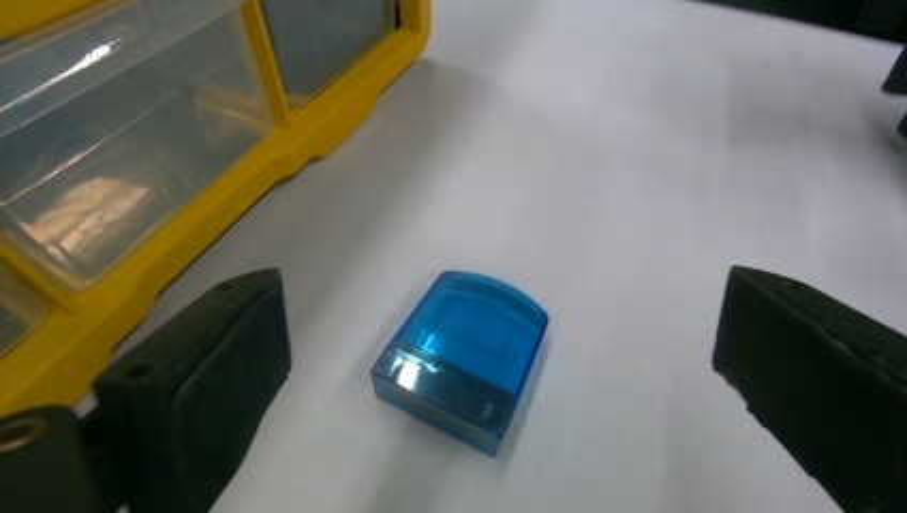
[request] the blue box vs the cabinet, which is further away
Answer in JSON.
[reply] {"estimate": "cabinet"}
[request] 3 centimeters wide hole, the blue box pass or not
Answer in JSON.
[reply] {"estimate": false}
